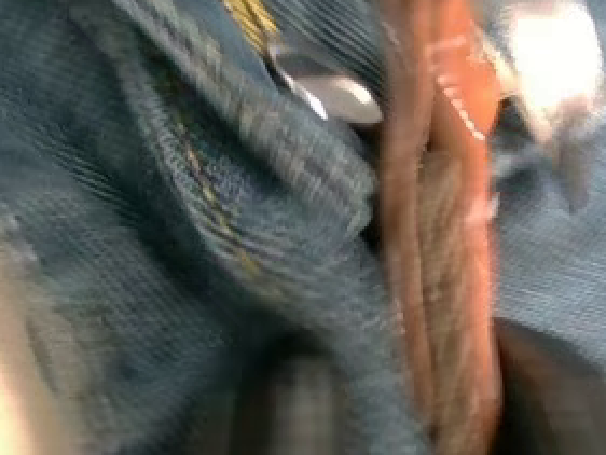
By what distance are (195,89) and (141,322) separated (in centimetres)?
2.6

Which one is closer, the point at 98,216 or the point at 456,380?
the point at 456,380

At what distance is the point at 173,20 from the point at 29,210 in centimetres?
2.7

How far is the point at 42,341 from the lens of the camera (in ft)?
0.318

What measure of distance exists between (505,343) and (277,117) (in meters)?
0.032

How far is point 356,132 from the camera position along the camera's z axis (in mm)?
90

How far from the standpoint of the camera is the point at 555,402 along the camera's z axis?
2.80 inches

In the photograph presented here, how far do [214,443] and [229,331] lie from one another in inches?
0.87

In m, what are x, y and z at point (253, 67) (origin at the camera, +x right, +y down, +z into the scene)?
(-0.005, -0.017, 0.095)

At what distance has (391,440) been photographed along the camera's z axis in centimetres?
7.4

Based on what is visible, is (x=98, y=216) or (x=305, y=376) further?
(x=98, y=216)

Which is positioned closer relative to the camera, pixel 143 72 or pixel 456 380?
pixel 456 380

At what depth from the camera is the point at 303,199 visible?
0.282ft

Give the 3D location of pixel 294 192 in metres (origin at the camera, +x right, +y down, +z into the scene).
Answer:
(-0.001, -0.003, 0.086)

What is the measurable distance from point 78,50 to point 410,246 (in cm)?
4.9

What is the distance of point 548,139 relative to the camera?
4.45 inches

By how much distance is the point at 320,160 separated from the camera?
0.282ft

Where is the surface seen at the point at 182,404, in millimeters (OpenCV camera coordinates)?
(-13, 19, 92)

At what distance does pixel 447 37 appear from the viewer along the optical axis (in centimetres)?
9.3

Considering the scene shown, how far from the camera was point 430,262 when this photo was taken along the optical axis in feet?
0.270
